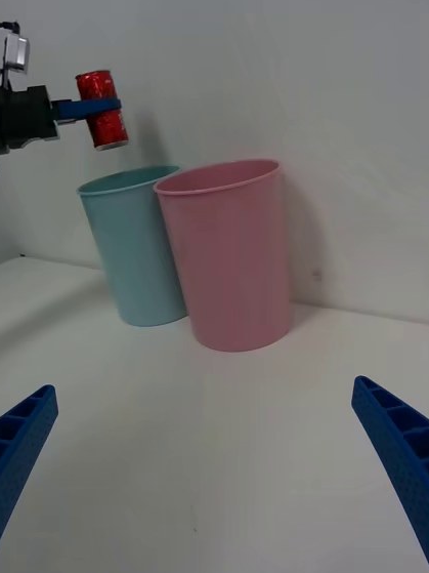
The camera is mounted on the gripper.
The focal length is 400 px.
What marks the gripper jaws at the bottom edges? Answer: The blue jaws have dark, slot-like openings along them.
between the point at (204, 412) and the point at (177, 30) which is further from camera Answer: the point at (177, 30)
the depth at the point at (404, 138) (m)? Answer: 0.448 metres
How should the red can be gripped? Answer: Hold it gently around its sides so that the thin metal doesn't crumple.
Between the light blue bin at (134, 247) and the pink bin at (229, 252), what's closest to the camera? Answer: the pink bin
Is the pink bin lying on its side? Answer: No, it's upright.
